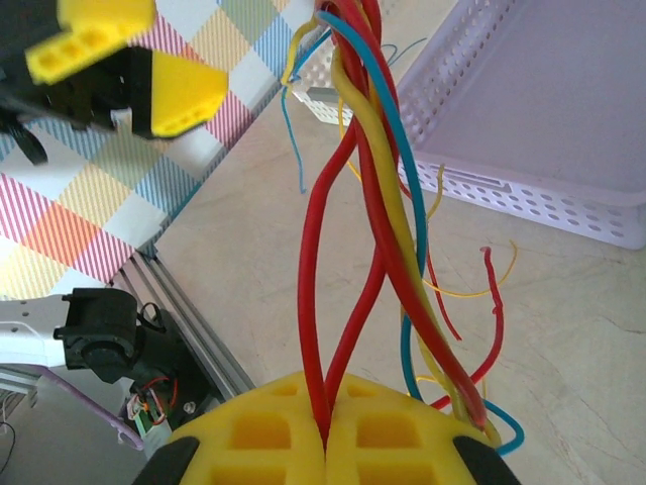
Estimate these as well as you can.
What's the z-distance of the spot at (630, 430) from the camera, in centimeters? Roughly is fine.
Around 24cm.

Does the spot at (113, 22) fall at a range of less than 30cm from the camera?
Yep.

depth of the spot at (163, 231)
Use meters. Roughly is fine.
Around 0.78m.

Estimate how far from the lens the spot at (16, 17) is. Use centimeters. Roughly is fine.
Around 16cm.

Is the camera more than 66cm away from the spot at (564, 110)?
Nope.

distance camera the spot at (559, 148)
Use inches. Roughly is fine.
Around 14in.

